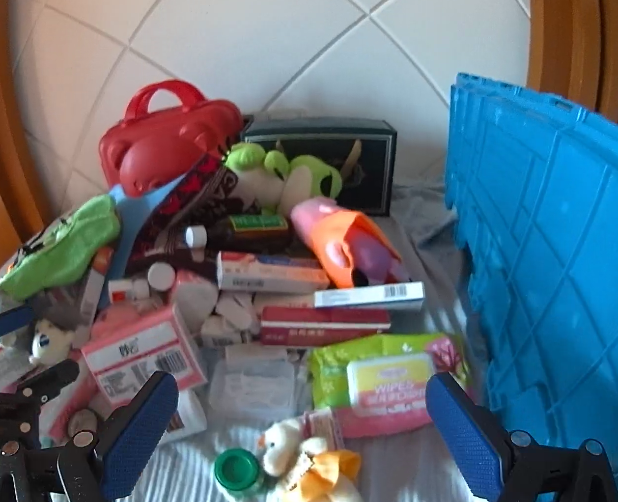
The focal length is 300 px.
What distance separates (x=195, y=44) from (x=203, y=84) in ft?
0.36

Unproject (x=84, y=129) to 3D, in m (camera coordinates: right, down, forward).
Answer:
(-0.630, -0.370, 0.641)

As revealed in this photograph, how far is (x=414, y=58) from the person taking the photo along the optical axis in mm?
597

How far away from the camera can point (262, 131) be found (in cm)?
48.3

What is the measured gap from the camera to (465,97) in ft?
1.13

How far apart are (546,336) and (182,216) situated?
0.39 m

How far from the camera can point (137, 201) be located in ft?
1.24

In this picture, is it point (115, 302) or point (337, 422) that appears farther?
point (115, 302)

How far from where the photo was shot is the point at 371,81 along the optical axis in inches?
25.11

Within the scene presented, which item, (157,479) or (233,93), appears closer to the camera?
(157,479)

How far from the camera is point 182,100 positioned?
0.46 meters

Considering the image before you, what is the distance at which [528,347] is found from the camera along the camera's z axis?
0.17 m

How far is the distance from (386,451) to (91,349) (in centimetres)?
29.7

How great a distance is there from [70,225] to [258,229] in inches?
9.76

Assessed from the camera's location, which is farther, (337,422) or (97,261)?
(97,261)

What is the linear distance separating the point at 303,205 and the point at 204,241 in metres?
0.14

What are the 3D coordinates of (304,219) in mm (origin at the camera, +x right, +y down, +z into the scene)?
(-6, -40, 391)

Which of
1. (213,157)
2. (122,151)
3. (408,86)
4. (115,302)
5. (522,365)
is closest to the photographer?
(522,365)

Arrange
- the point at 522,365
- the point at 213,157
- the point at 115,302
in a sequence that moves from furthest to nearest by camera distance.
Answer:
the point at 213,157 → the point at 115,302 → the point at 522,365

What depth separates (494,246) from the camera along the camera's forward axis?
251 millimetres

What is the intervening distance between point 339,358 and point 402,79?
661 mm

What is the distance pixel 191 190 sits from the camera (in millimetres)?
348

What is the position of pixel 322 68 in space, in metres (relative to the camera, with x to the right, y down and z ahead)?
(0.033, -0.430, 0.621)
